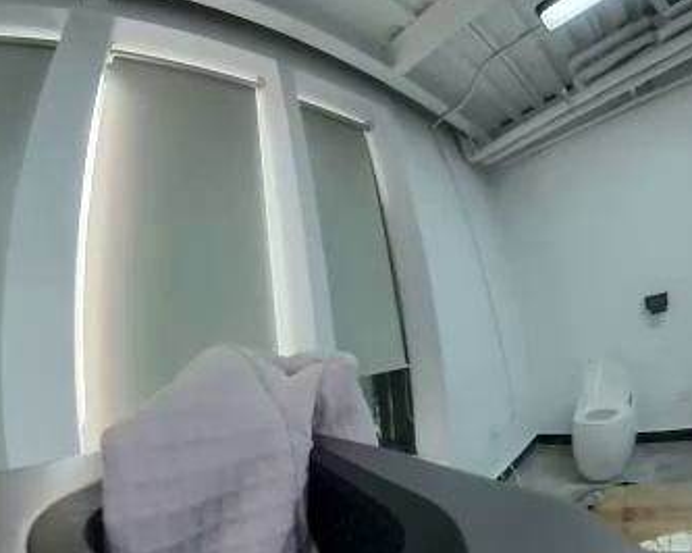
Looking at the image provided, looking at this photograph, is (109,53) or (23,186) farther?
(109,53)

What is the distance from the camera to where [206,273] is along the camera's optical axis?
107.8cm

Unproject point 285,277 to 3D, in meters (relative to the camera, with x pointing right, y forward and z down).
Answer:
(-0.239, 1.247, 0.004)

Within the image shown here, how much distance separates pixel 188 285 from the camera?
1.02m

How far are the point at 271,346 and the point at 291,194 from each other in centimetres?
62.2

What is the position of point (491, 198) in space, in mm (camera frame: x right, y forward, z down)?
(1283, 2732, -663)

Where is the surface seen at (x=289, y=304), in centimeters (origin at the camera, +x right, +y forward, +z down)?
(-21.7, 122.3, 11.1)

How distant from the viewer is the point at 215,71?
1.28m

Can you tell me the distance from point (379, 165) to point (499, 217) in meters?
1.38

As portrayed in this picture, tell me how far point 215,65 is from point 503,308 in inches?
94.87

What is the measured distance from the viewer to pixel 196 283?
1040 mm

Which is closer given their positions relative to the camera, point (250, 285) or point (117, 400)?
point (117, 400)

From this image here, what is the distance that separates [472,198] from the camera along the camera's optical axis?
7.972 feet

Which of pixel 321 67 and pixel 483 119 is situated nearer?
pixel 321 67

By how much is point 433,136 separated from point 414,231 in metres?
0.95

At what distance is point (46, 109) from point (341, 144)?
59.43 inches

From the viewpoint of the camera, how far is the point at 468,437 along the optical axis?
1.70 metres

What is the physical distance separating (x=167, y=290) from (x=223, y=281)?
0.22 metres

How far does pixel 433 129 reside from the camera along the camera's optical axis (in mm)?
2311

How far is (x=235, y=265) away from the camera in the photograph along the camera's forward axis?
3.838 ft

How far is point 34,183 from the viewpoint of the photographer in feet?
1.97

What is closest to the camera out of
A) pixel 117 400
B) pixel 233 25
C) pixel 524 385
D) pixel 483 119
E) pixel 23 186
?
pixel 23 186

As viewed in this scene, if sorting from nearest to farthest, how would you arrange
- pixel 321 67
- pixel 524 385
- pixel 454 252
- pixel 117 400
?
pixel 117 400 < pixel 321 67 < pixel 454 252 < pixel 524 385
